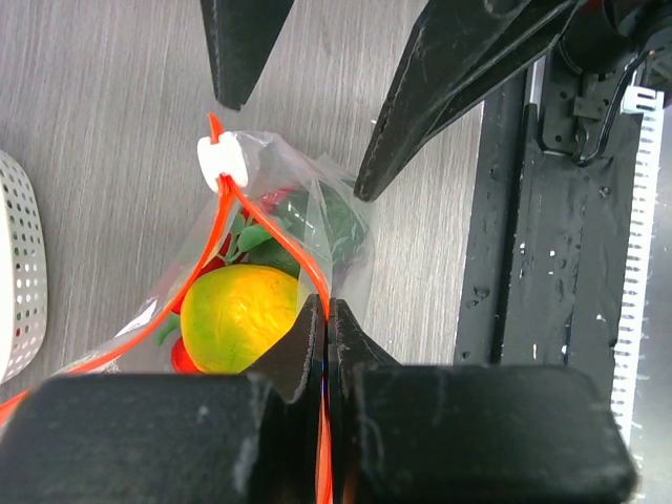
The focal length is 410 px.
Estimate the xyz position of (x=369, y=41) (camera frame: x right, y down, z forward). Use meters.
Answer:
(0.029, -0.191, 0.368)

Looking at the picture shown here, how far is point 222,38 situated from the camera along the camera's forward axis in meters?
0.129

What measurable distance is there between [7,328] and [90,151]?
162mm

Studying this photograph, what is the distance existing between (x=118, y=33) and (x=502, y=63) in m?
0.356

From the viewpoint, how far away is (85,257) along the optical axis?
34.5 centimetres

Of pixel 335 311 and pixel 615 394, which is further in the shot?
pixel 615 394

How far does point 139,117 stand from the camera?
1.157ft

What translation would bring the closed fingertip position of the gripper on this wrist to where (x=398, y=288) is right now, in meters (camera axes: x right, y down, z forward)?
(0.057, 0.011, 0.212)

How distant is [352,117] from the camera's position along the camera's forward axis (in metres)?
0.364

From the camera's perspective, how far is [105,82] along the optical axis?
0.352m

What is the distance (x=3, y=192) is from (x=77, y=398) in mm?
307

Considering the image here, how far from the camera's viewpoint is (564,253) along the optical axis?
0.370 m

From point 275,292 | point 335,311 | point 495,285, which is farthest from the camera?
point 495,285

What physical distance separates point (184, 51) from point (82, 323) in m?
0.249

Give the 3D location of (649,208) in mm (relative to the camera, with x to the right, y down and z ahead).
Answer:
(290, -43, 378)

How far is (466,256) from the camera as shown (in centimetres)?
37.1

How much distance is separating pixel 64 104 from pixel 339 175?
244 mm

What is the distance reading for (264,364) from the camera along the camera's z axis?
8.6cm

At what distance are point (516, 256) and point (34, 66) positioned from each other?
45.1 cm

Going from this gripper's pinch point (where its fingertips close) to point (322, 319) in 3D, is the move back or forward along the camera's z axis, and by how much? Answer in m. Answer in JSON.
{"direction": "back", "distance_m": 0.029}

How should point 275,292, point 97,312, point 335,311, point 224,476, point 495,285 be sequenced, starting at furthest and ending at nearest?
point 495,285, point 97,312, point 275,292, point 335,311, point 224,476

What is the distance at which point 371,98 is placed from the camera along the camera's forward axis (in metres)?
0.366

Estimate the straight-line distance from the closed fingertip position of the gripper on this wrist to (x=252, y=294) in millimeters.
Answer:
69

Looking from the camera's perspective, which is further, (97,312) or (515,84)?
(515,84)

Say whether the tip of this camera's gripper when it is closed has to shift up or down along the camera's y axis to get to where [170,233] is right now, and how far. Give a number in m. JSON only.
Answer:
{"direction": "up", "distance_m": 0.036}

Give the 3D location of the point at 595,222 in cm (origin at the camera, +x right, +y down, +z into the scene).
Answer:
(23.6, -2.9, 37.2)
